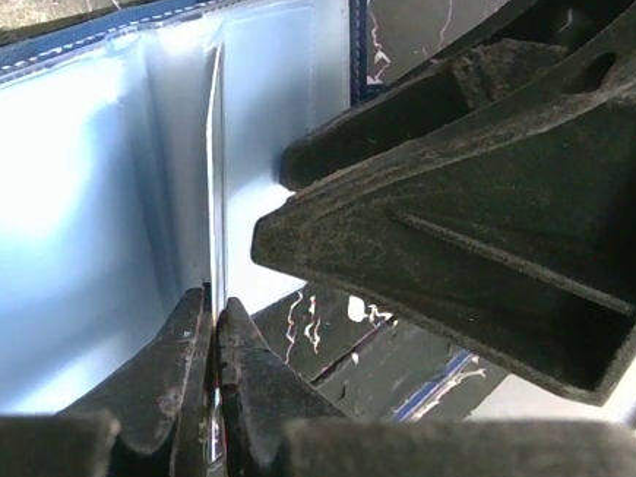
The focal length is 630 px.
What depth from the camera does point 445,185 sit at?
0.431 ft

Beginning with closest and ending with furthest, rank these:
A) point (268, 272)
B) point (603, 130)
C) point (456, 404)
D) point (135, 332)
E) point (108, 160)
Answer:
point (603, 130) → point (108, 160) → point (135, 332) → point (268, 272) → point (456, 404)

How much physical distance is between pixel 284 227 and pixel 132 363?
0.057 m

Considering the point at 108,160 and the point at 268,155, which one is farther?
the point at 268,155

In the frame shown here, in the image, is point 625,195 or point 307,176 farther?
point 307,176

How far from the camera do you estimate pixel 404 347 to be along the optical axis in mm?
303

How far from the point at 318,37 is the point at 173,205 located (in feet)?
0.205

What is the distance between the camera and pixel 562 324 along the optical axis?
142 mm

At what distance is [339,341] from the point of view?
0.256 metres

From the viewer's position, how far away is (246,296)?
19.6cm

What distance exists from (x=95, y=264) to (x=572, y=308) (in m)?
0.108

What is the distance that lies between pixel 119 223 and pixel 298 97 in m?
0.063

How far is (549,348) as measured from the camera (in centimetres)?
14.1

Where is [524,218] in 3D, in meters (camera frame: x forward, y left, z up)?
(0.132, -0.040, 0.004)

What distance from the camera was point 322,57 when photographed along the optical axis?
18.1 centimetres

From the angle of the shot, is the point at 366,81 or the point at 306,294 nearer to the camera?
the point at 366,81

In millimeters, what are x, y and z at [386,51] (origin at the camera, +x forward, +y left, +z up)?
(209, -22, 61)

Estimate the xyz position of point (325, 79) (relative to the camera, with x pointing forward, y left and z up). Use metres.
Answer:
(0.185, -0.002, 0.046)

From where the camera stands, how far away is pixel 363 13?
0.615 feet

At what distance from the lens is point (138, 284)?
16.3 cm

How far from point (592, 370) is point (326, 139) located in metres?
0.085

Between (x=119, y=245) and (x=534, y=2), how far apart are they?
11.6 cm

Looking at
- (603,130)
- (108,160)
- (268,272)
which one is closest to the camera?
(603,130)
